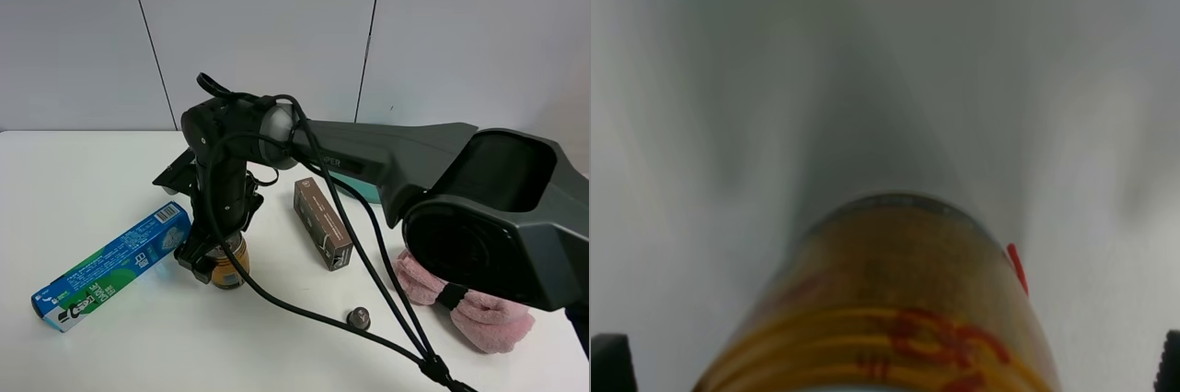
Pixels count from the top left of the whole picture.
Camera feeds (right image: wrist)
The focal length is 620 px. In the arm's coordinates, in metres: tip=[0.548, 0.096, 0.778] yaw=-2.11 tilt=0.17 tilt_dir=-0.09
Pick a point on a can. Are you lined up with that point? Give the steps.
Can: pixel (897, 323)
Spot straight below the gripper: (915, 297)
Gap right in the image ≈ -0.001 m
Gap up in the image ≈ 0.026 m (as if seen from straight overhead; perspective puts the point's pixel below the landing spot)
Image right, in the arm's axes = (cos(yaw), sin(yaw)) = (cos(-2.11), sin(-2.11)) = (-0.513, -0.858)
Image up, in the arm's axes = (-sin(yaw), cos(yaw)) = (0.858, -0.513)
Move = gap right × image right + gap up × image up = -0.001 × (-0.513, -0.858) + 0.026 × (0.858, -0.513) = (0.023, -0.012) m
Target = tip + move = (0.548, 0.096) + (0.023, -0.012) = (0.571, 0.084) m
Distance to move = √(0.023² + (-0.012)²) = 0.026 m
Lined up (within 0.02 m)? 0.026 ≥ 0.02, so no
